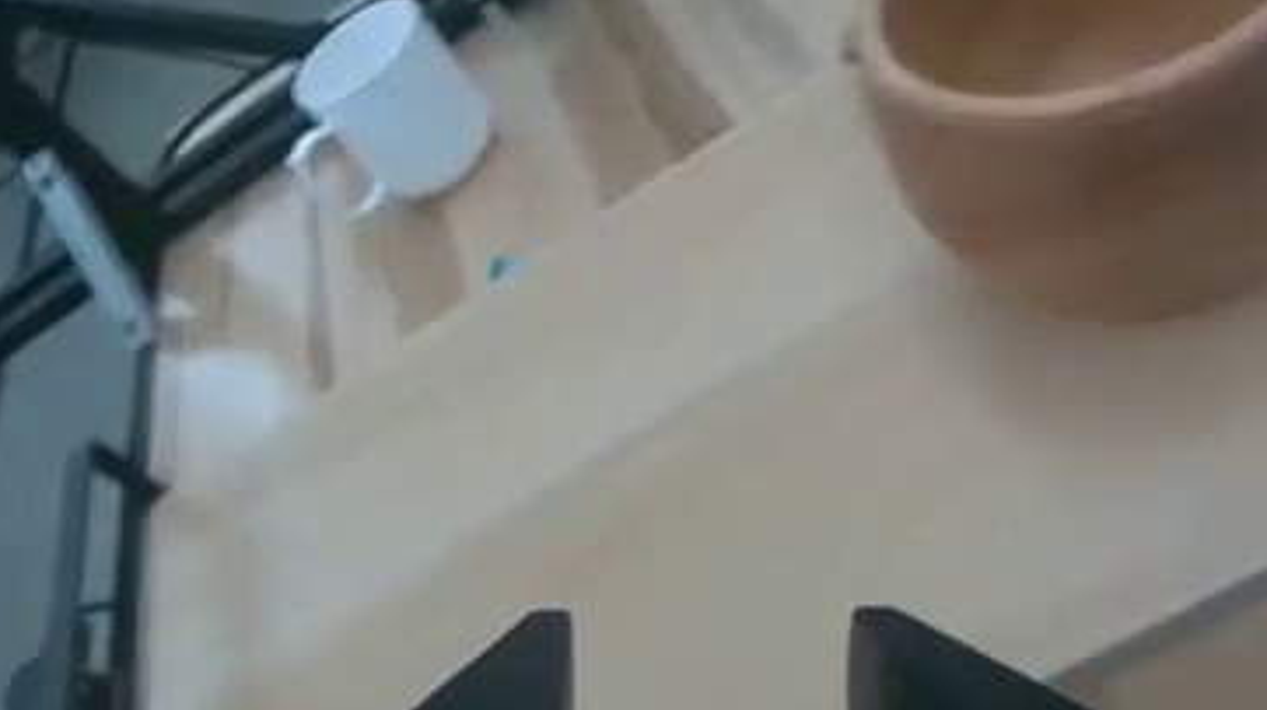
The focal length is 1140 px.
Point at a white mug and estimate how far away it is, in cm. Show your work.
Location: (383, 92)
Endpoints: (323, 43), (431, 194)
Span in the image = √((431 - 323)² + (194 - 43)²) = 186 px
Physical span ≈ 10.4 cm
Distance = focal length × physical span / span in the image = 1140 × 10.4 / 186 = 63.7 cm
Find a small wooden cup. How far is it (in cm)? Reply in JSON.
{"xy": [1132, 33], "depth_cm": 23.7}
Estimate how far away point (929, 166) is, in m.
0.208
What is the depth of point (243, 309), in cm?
72.5
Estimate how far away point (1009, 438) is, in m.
0.229
